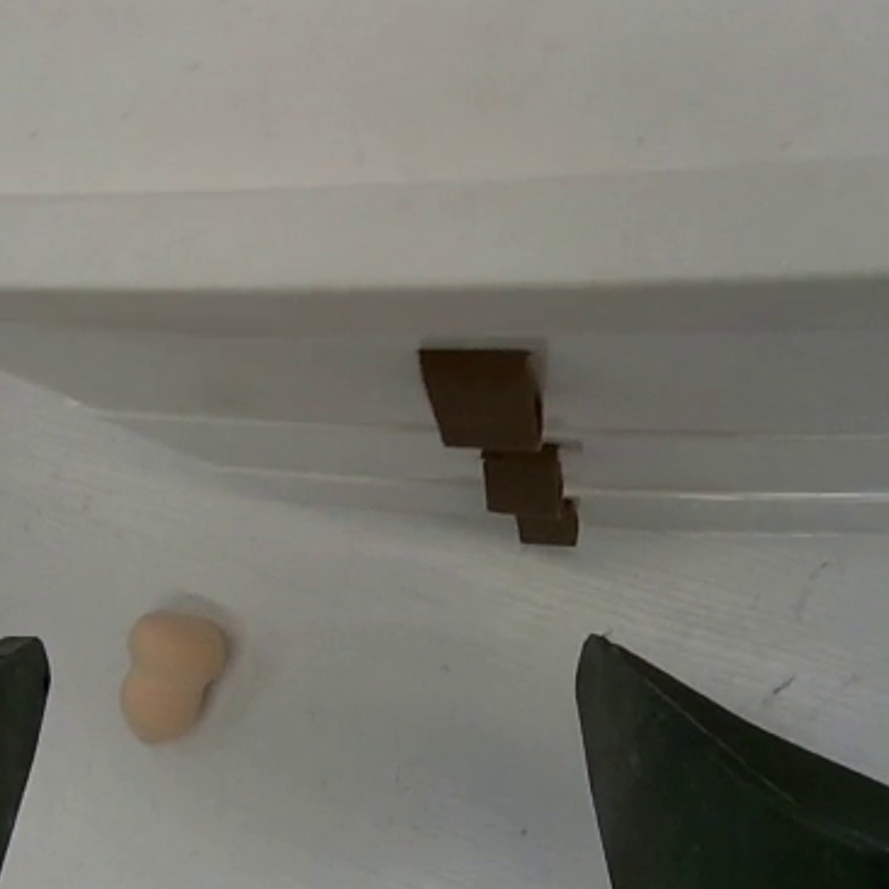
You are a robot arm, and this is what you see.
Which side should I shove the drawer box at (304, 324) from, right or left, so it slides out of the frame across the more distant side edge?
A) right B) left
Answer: B
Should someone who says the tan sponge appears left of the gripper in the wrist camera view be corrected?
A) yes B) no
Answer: B
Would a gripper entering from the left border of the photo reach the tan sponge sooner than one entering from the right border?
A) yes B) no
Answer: A
